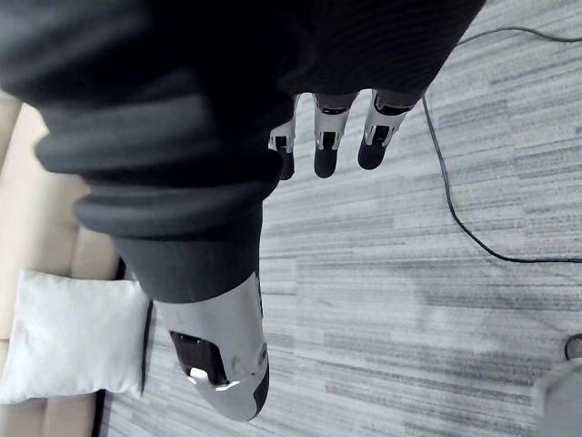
Measured from the camera, the closer of the point at <540, 402> and the point at <76, 233> is the point at <540, 402>.
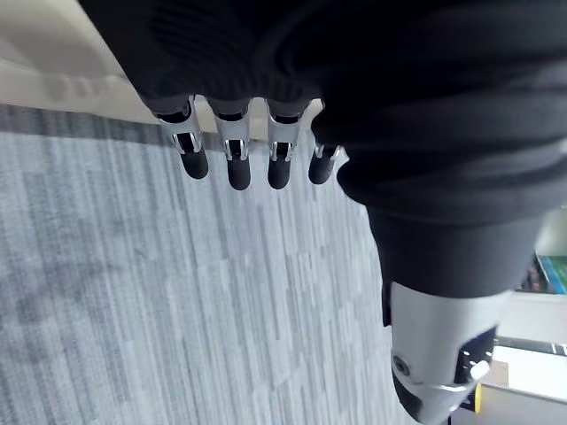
Measured from the camera, the closer of the point at <434, 272> and the point at <265, 311> is the point at <434, 272>.
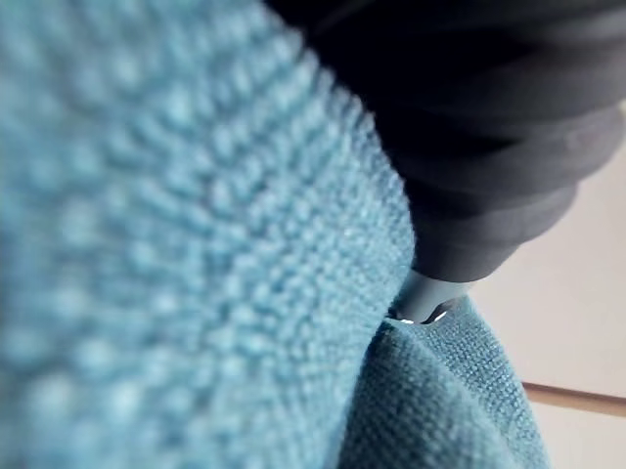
Measured from the camera, the closer of the point at <504, 221> and the point at <2, 180> is the point at <2, 180>.
